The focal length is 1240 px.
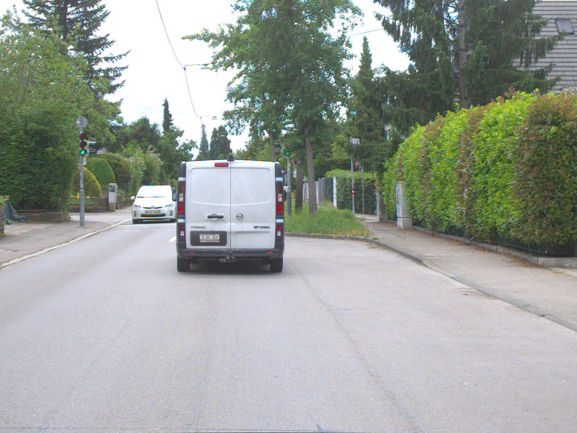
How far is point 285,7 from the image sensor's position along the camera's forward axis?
36722 millimetres

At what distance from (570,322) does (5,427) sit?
834 centimetres

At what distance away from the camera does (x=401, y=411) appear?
866 cm

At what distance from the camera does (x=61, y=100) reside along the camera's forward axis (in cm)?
4749

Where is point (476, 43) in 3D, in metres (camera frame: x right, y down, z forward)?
(6.52, -5.96, 42.95)

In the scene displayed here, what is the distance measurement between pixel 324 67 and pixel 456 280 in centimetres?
1722

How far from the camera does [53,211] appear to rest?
153 feet

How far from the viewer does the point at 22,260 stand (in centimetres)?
2581

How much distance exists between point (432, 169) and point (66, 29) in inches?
1836

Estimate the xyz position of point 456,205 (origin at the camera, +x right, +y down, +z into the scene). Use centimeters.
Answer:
(409, -27, 3025)

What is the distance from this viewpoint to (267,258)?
20211 millimetres

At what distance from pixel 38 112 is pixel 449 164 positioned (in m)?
21.5

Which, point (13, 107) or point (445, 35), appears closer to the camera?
point (445, 35)

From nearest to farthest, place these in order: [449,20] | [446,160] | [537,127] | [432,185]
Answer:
[537,127]
[446,160]
[432,185]
[449,20]

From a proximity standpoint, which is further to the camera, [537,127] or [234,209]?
[537,127]

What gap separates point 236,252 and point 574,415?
12041 mm

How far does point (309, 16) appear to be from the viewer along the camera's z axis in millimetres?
38495

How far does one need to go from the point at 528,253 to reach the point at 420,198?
36.3 ft

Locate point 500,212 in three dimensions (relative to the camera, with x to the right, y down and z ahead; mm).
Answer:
(4325, -87, 25286)

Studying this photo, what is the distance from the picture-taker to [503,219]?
25039mm

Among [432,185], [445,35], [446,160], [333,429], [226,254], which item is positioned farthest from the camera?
[445,35]

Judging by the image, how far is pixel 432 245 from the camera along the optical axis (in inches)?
1178
